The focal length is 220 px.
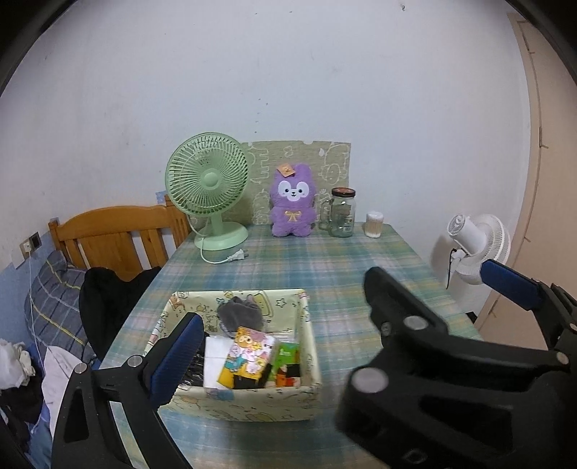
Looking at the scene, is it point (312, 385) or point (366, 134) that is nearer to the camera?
point (312, 385)

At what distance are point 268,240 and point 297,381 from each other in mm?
464

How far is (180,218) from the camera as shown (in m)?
0.704

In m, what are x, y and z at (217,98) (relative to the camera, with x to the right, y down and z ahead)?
(-0.230, -0.484, 0.548)

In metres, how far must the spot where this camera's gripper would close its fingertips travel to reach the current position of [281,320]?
0.201

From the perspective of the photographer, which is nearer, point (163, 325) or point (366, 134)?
point (163, 325)

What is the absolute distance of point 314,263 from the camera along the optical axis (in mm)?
542

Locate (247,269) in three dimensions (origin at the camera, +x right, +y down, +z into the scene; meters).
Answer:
(-0.105, 0.041, 0.526)

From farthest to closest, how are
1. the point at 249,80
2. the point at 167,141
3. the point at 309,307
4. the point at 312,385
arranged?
1. the point at 167,141
2. the point at 249,80
3. the point at 309,307
4. the point at 312,385

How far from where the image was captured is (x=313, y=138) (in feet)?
2.081

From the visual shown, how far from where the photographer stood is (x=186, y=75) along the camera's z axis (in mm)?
491

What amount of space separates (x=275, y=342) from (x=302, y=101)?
66.1cm

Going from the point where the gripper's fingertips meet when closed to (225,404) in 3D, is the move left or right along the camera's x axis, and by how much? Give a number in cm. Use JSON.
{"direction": "left", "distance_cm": 6.6}

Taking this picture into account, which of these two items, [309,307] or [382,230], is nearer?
[309,307]

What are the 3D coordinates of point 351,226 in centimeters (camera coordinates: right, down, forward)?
(18.7, -7.9, 66.3)

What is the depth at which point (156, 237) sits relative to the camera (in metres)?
0.744

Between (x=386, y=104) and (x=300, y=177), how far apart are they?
399 millimetres

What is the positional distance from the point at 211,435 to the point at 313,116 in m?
0.787

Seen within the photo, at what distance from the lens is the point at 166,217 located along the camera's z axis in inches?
27.68

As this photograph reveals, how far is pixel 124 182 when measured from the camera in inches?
25.44

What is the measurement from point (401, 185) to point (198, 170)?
0.664 meters

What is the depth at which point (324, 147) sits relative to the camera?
0.649 metres

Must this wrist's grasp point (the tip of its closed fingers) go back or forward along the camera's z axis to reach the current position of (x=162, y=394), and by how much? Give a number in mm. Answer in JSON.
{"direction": "back", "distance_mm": 68}

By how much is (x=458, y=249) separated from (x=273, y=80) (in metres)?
0.872

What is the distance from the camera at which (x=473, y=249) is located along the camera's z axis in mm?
618

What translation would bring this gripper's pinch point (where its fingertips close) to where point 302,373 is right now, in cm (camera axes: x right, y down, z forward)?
(1.4, 11.0, 10.8)

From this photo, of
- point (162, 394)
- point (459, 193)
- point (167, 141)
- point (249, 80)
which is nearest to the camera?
point (162, 394)
